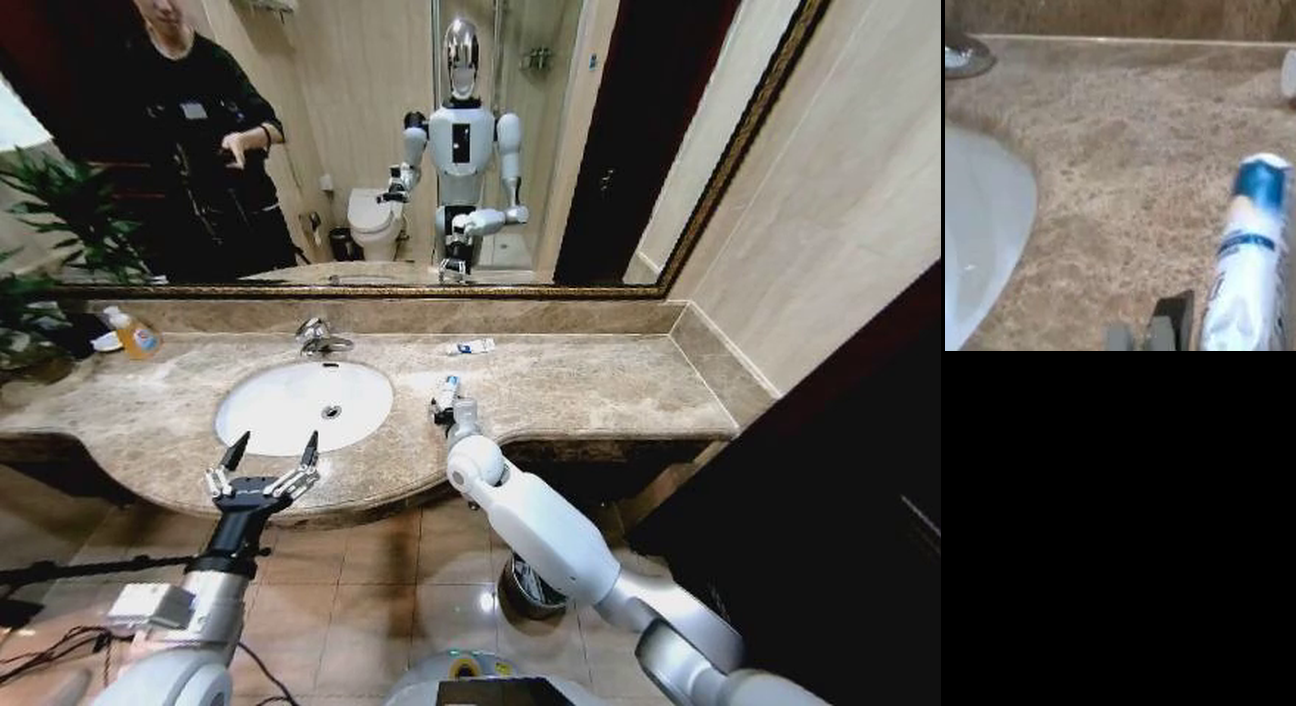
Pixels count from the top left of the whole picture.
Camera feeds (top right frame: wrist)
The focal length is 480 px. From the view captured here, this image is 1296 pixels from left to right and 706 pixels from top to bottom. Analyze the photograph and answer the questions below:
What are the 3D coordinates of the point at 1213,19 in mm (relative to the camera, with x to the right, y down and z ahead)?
(91, -116, 464)

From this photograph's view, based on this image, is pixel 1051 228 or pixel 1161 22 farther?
pixel 1161 22

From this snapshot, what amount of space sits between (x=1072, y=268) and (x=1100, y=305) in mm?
34

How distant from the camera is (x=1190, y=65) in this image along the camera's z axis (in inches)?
17.70

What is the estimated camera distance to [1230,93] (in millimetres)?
399

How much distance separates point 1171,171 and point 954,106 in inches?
9.40

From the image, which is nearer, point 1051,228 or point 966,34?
point 1051,228

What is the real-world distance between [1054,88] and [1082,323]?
0.239 m

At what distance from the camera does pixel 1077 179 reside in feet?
1.166

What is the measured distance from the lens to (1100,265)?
0.946 feet

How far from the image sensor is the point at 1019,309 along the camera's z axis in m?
0.279

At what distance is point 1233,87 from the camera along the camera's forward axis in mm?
406

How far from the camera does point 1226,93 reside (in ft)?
1.314

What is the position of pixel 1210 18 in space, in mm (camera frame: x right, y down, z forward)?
(88, -117, 464)

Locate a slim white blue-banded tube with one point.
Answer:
(1254, 258)

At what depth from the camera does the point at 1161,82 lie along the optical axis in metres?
0.435

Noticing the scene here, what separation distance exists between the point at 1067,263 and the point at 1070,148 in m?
0.107

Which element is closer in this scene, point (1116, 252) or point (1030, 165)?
point (1116, 252)
